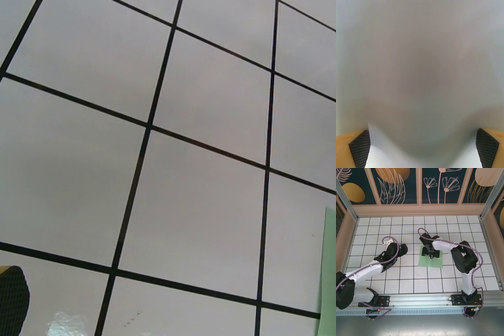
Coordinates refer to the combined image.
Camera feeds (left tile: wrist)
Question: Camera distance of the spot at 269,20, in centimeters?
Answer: 33.0cm

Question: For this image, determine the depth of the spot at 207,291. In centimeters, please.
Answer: 21.4cm

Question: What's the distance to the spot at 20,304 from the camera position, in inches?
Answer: 3.8in

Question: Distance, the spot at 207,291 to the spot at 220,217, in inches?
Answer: 2.0in

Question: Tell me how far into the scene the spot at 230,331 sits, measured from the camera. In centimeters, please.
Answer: 21.1cm

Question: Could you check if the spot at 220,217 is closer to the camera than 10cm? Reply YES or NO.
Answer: NO

